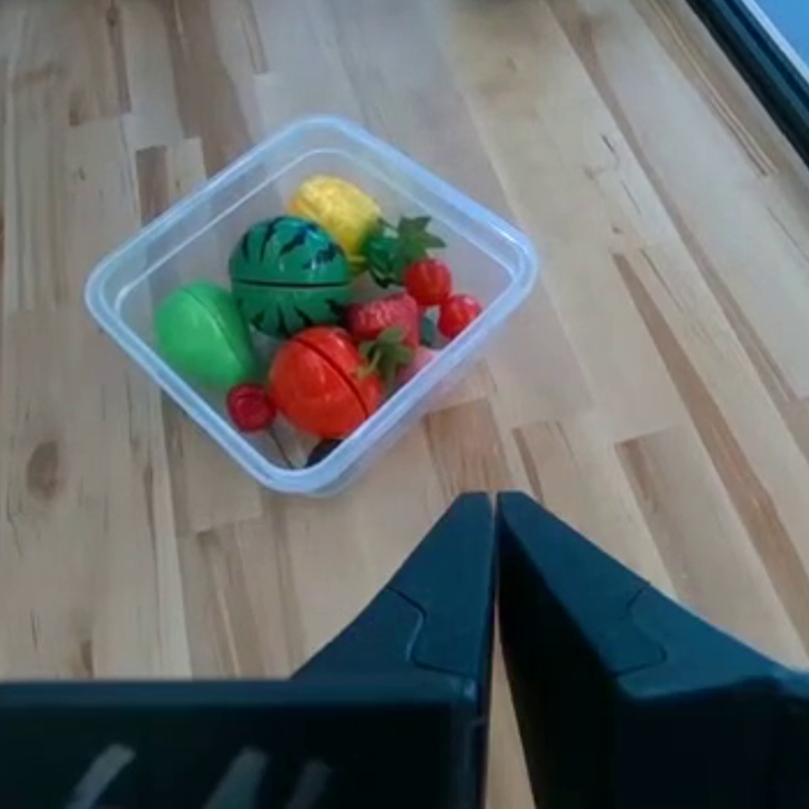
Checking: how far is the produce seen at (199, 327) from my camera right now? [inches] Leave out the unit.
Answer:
14.7
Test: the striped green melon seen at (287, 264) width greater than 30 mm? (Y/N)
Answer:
Y
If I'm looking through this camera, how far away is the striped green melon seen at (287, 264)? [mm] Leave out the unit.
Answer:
365
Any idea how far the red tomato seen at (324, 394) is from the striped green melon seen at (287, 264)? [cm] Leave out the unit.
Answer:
6.7
